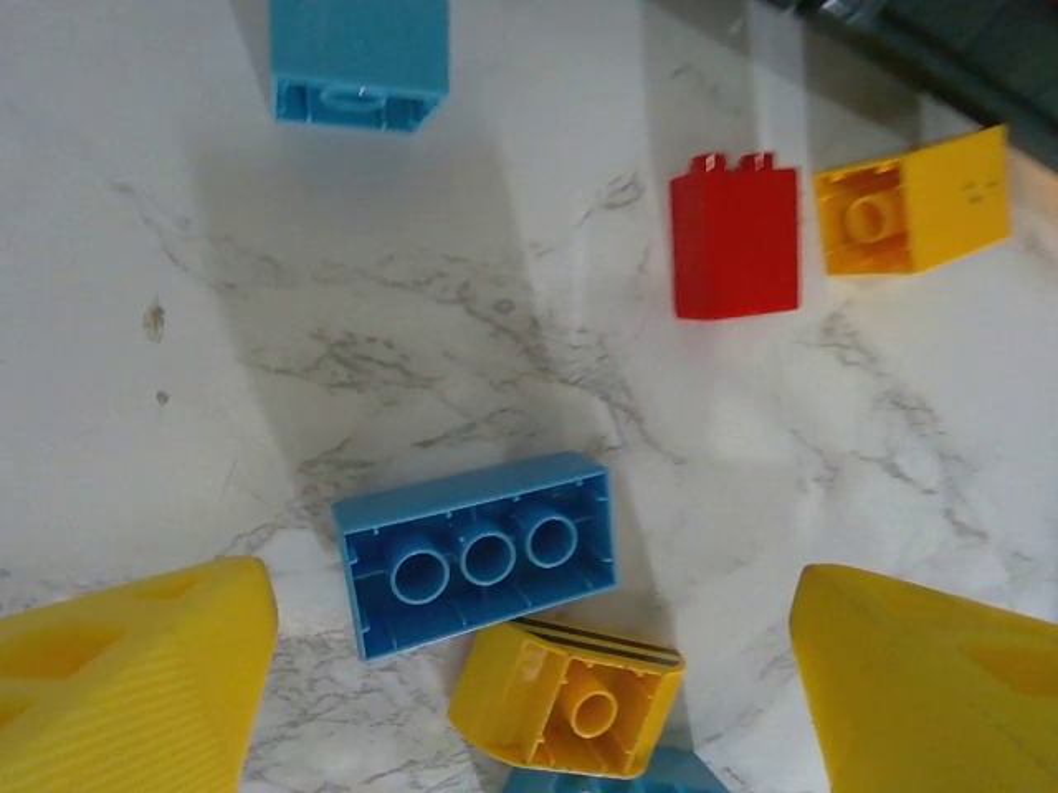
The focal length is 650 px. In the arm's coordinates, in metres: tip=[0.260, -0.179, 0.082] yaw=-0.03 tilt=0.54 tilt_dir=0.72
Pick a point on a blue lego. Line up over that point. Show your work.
Blue lego: pixel (468, 552)
Spot straight below the gripper: (435, 489)
Error right in the image ≈ 0.009 m
Error up in the image ≈ -0.018 m
Image right, in the arm's axes = (cos(yaw), sin(yaw)) = (cos(-0.03), sin(-0.03)) = (1.000, -0.030)
Image up, in the arm's axes = (-sin(yaw), cos(yaw)) = (0.030, 1.000)
Move = error right × image right + error up × image up = 0.009 × (1.000, -0.030) + (-0.018) × (0.030, 1.000) = (0.008, -0.018) m
New position = tip + move = (0.260, -0.179) + (0.008, -0.018) = (0.268, -0.197) m
Length of the move = √(0.008² + (-0.018)²) = 0.01970 m
Lined up before moving (within 0.02 m)? 0.01970 < 0.02, so yes
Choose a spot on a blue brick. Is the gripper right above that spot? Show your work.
Blue brick: pixel (678, 769)
Spot straight below the gripper: (435, 489)
Error right in the image ≈ 0.074 m
Error up in the image ≈ -0.098 m
Image right, in the arm's axes = (cos(yaw), sin(yaw)) = (cos(-0.03), sin(-0.03)) = (1.000, -0.030)
Image up, in the arm's axes = (-sin(yaw), cos(yaw)) = (0.030, 1.000)
Move = error right × image right + error up × image up = 0.074 × (1.000, -0.030) + (-0.098) × (0.030, 1.000) = (0.071, -0.100) m
New position = tip + move = (0.260, -0.179) + (0.071, -0.100) = (0.331, -0.279) m
Length of the move = √(0.071² + (-0.100)²) = 0.123 m
Lined up (within 0.02 m)? 0.123 ≥ 0.02, so no
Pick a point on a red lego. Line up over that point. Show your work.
Red lego: pixel (736, 248)
Spot straight below the gripper: (435, 489)
Error right in the image ≈ 0.081 m
Error up in the image ≈ 0.055 m
Image right, in the arm's axes = (cos(yaw), sin(yaw)) = (cos(-0.03), sin(-0.03)) = (1.000, -0.030)
Image up, in the arm's axes = (-sin(yaw), cos(yaw)) = (0.030, 1.000)
Move = error right × image right + error up × image up = 0.081 × (1.000, -0.030) + 0.055 × (0.030, 1.000) = (0.083, 0.053) m
New position = tip + move = (0.260, -0.179) + (0.083, 0.053) = (0.343, -0.126) m
Length of the move = √(0.083² + 0.053²) = 0.098 m
Lined up before moving (within 0.02 m)? 0.098 ≥ 0.02, so no
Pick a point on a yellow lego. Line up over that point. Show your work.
Yellow lego: pixel (552, 694)
Spot straight below the gripper: (435, 489)
Error right in the image ≈ 0.027 m
Error up in the image ≈ -0.054 m
Image right, in the arm's axes = (cos(yaw), sin(yaw)) = (cos(-0.03), sin(-0.03)) = (1.000, -0.030)
Image up, in the arm's axes = (-sin(yaw), cos(yaw)) = (0.030, 1.000)
Move = error right × image right + error up × image up = 0.027 × (1.000, -0.030) + (-0.054) × (0.030, 1.000) = (0.025, -0.055) m
New position = tip + move = (0.260, -0.179) + (0.025, -0.055) = (0.285, -0.234) m
Length of the move = √(0.025² + (-0.055)²) = 0.060 m
Lined up before moving (within 0.02 m)? 0.060 ≥ 0.02, so no
